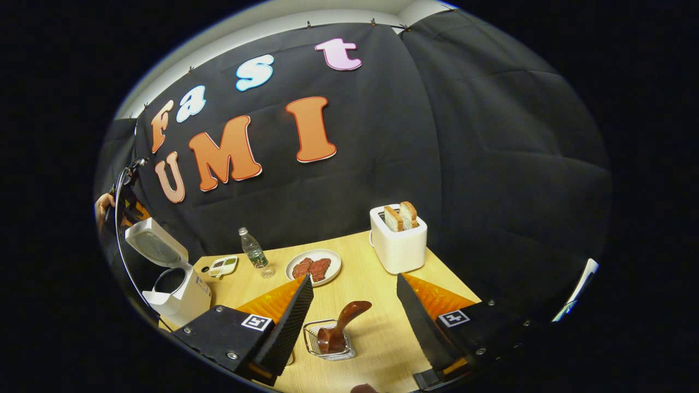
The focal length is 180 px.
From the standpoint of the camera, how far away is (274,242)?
2.493ft

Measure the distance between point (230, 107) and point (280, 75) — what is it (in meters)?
0.266

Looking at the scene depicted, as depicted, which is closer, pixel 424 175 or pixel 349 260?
pixel 349 260

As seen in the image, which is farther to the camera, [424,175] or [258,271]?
[424,175]

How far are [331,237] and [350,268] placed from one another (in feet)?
0.911

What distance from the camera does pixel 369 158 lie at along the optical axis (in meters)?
0.700

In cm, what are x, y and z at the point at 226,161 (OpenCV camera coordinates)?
(-53.4, -19.1, 60.2)

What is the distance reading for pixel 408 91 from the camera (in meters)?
0.624

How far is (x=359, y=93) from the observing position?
0.605 meters

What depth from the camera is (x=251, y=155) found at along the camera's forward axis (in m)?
0.622

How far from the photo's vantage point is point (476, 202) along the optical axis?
1.928 ft

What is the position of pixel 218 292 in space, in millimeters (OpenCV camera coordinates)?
(-521, 413, 447)

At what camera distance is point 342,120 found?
636 mm

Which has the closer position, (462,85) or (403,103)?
(462,85)

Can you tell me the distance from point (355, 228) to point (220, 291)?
2.240 feet

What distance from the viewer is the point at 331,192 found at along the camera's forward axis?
2.379 ft

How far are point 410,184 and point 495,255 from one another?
1.771 ft

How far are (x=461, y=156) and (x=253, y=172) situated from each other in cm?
87.3

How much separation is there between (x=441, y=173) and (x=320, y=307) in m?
0.787

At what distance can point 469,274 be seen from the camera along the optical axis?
0.647 m

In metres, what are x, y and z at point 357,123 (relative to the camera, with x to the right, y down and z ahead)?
(0.030, -0.355, 0.648)
